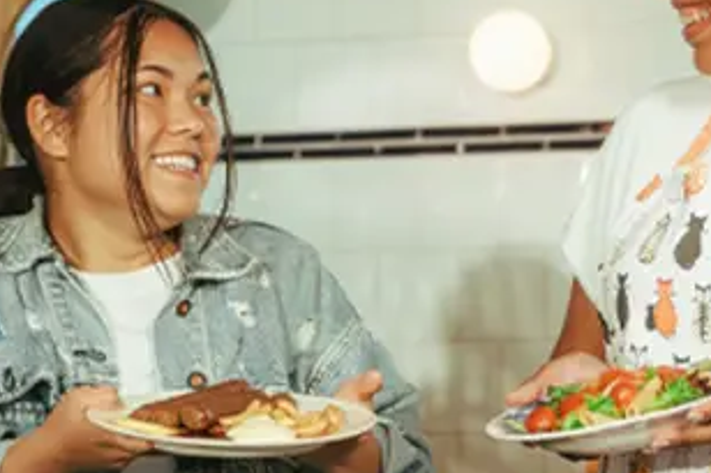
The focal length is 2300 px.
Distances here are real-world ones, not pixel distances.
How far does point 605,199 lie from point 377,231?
7.14 ft

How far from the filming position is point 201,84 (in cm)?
236

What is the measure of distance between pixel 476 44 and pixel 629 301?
2.23 m

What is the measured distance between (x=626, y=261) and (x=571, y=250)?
5.4 inches

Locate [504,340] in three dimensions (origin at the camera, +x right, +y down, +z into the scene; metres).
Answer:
(0.29, 0.20, 4.42)

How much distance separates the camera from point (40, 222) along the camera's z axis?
2368mm

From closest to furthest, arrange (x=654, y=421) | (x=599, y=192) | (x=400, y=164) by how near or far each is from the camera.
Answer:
(x=654, y=421) < (x=599, y=192) < (x=400, y=164)

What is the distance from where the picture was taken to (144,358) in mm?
2317

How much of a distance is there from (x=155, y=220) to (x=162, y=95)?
13 centimetres

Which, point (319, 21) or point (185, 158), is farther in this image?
point (319, 21)

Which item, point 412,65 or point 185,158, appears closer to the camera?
point 185,158

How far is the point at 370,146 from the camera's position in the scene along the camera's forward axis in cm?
458

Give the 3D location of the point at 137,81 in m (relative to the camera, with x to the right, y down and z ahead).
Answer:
(-0.22, -0.16, 2.33)

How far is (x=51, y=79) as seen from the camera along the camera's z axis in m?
2.36

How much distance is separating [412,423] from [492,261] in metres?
2.05

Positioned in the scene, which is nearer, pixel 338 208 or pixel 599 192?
pixel 599 192

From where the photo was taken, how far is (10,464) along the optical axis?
84.8 inches

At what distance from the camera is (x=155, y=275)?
92.7 inches

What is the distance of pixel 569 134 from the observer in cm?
439

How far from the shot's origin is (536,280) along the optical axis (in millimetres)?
4396

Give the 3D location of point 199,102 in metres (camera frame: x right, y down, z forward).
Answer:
(-0.16, -0.14, 2.36)

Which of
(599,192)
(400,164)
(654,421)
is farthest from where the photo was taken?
(400,164)

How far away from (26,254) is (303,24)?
2403mm
